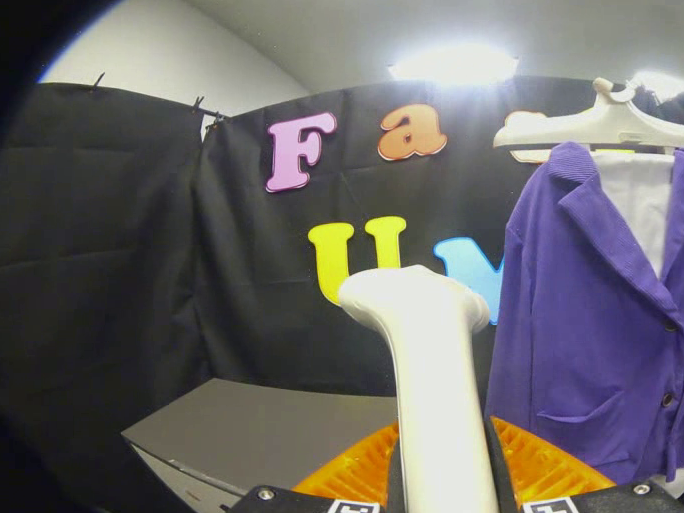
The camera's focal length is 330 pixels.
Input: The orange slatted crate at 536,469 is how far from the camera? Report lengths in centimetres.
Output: 7.0 centimeters
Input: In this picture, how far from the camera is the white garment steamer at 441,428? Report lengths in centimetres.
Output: 9.8 centimeters
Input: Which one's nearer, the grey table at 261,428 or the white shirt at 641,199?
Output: the white shirt
